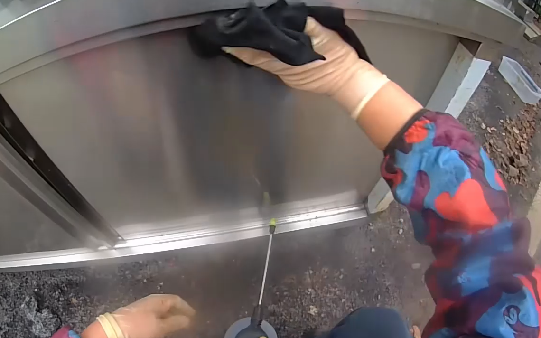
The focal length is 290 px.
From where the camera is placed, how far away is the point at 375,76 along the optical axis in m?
0.294

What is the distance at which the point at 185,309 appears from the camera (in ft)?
1.300

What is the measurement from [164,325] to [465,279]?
14.34 inches

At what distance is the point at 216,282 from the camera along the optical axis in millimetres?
790

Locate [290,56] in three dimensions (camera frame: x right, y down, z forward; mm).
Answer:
(19, -90, 221)

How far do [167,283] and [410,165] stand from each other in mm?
763

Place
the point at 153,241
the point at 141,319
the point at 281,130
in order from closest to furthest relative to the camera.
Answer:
1. the point at 141,319
2. the point at 153,241
3. the point at 281,130

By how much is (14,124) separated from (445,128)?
546 millimetres

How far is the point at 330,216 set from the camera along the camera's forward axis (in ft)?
2.405

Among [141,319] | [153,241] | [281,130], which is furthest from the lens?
[281,130]

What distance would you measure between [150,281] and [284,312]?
41.3 cm

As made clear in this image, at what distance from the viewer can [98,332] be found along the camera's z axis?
0.270 metres

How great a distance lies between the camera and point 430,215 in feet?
0.894

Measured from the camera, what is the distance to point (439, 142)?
24.6 centimetres

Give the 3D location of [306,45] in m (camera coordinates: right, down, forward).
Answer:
(0.033, -0.102, 0.225)

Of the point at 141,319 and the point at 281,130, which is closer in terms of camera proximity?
the point at 141,319

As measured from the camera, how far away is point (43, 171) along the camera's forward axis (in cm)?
38.1

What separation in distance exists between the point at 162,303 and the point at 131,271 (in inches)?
20.66

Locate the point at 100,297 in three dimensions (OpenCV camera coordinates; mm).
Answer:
(-519, 394, 719)

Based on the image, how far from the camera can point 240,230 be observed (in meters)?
0.709

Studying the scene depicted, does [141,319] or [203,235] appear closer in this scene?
[141,319]

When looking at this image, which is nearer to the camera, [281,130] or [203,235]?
[203,235]

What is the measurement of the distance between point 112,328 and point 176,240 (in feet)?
1.301
